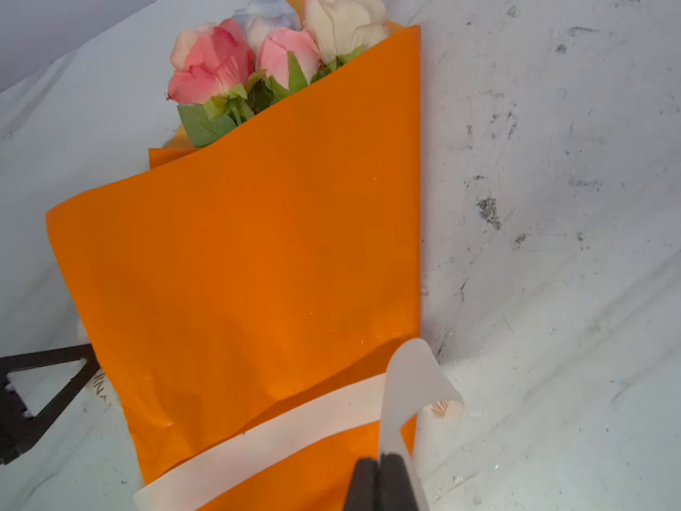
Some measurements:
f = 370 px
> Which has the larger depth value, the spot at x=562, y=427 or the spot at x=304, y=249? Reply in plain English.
Probably the spot at x=304, y=249.
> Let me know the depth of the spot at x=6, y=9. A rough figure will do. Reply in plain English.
511 mm, roughly.
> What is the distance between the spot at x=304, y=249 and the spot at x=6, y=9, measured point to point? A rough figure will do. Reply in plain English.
I get 518 mm.
